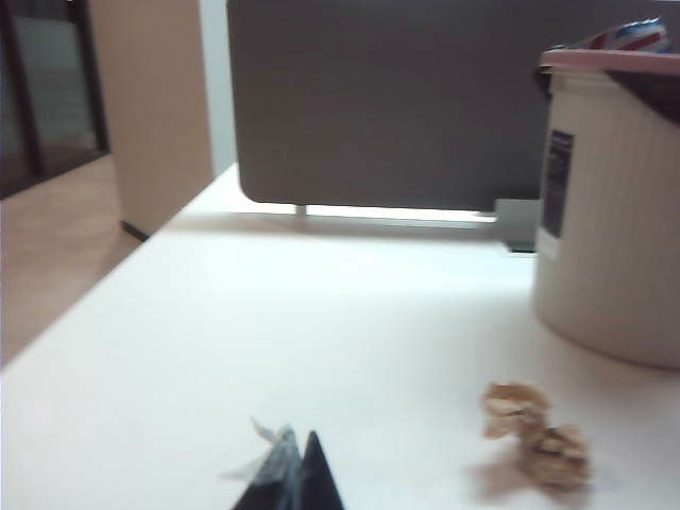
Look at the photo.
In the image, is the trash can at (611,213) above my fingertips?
Yes.
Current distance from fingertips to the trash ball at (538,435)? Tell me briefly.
Around 269 millimetres to the trash ball at (538,435).
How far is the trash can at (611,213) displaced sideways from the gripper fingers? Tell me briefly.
Looks like 225 millimetres to the right.
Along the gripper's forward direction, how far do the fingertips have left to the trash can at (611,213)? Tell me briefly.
Approximately 310 millimetres.
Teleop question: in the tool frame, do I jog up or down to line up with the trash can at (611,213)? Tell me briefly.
The gripper should go down.
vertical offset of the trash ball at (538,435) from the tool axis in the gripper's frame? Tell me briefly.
Go 176 millimetres down.
